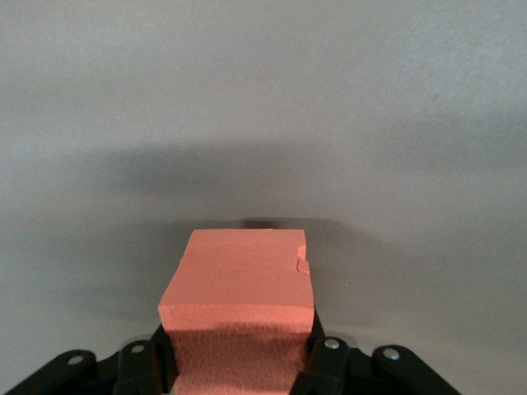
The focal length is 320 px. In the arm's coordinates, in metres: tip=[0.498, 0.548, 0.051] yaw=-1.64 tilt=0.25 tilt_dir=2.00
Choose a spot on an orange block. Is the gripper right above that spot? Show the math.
Orange block: pixel (236, 310)
Going straight down, the gripper lands at: (244, 314)
Gap right in the picture ≈ 0.006 m (as if seen from straight overhead; perspective puts the point's pixel left of the landing spot)
Gap up in the picture ≈ 0.024 m
Picture right, in the arm's axes = (cos(yaw), sin(yaw)) = (cos(-1.64), sin(-1.64)) = (-0.069, -0.998)
Picture up, in the arm's axes = (-sin(yaw), cos(yaw)) = (0.998, -0.069)
Move = gap right × picture right + gap up × picture up = 0.006 × (-0.069, -0.998) + 0.024 × (0.998, -0.069) = (0.024, -0.008) m
Target = tip + move = (0.498, 0.548) + (0.024, -0.008) = (0.522, 0.540) m
Distance to move = √(0.024² + (-0.008)²) = 0.025 m
Lined up (within 0.02 m)? 0.025 ≥ 0.02, so no
